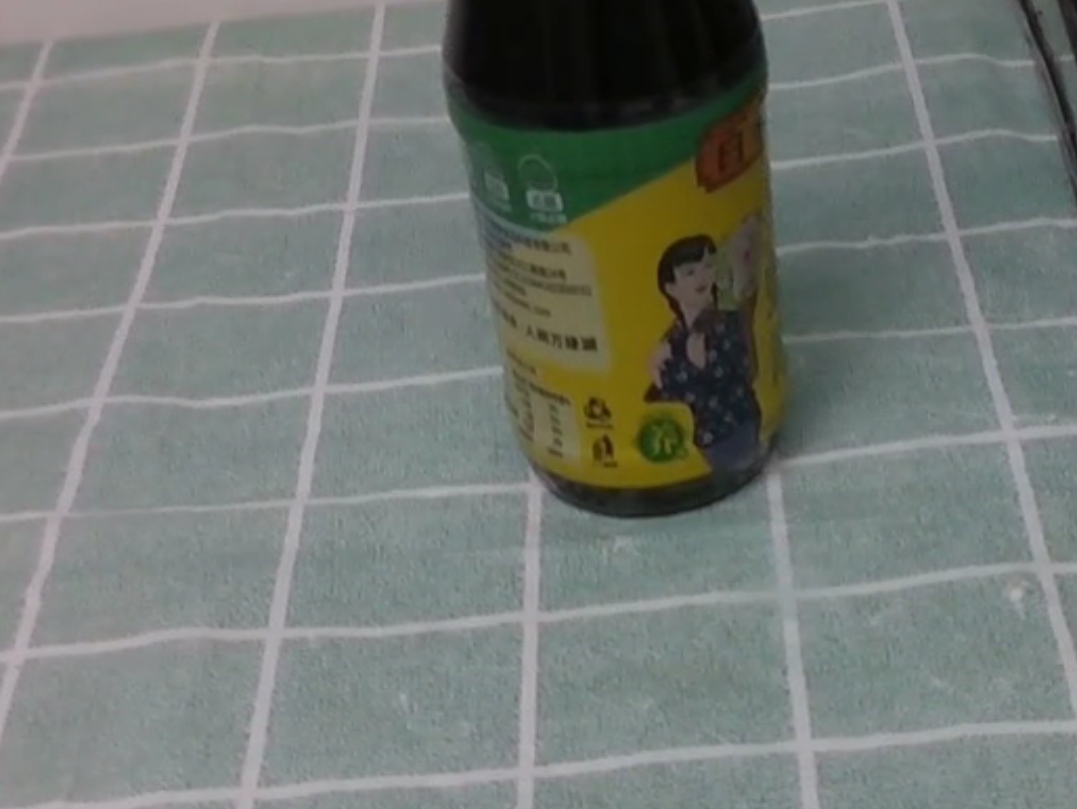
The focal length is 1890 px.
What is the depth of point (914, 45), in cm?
51.2
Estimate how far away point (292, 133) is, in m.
0.50
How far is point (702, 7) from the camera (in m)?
0.32
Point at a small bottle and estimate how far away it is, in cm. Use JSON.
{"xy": [602, 53], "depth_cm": 31.1}
